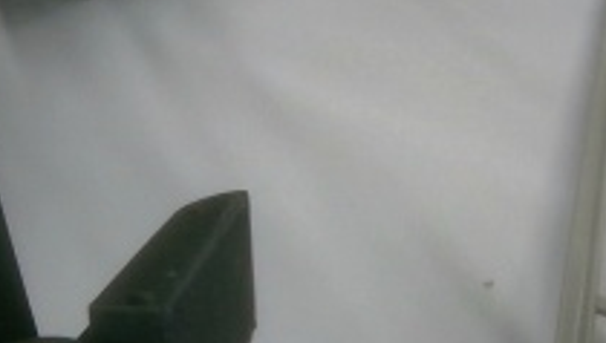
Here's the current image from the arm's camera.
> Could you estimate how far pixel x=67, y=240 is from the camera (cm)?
25.3 cm
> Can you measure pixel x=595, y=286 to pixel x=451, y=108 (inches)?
3.8 in
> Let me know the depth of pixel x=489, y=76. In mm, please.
264 mm
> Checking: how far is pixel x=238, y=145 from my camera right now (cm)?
26.8 cm
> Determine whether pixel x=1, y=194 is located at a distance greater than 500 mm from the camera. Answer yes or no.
no
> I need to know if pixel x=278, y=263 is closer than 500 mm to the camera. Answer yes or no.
yes
